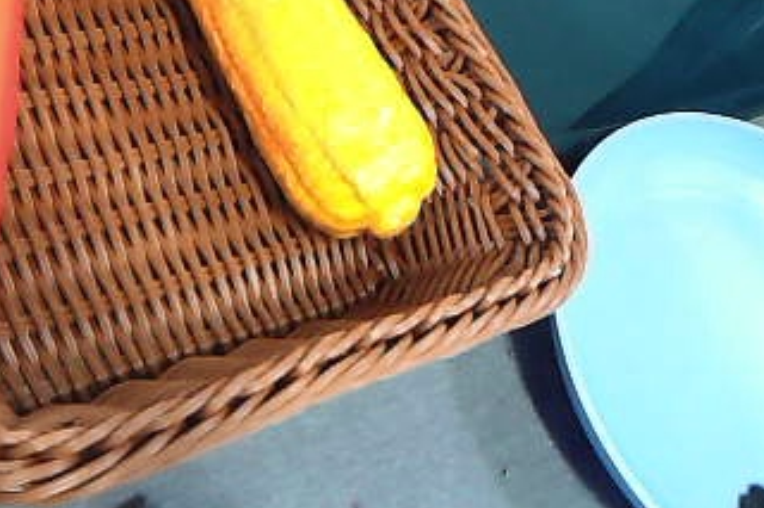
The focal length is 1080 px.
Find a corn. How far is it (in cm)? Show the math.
Location: (335, 127)
Edges: (229, 84), (349, 10)
Span in the image = sqrt((349 - 229)**2 + (84 - 10)**2) = 141 px
Real span ~ 4.3 cm
Distance from the camera = focal length * real span / span in the image = 1080 * 4.3 / 141 = 32.9 cm
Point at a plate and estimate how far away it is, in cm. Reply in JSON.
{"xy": [755, 330], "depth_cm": 42.7}
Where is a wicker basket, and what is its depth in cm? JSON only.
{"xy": [161, 308], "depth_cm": 30.4}
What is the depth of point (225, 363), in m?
0.274
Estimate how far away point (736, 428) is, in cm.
39.7
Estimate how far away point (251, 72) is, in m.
0.316
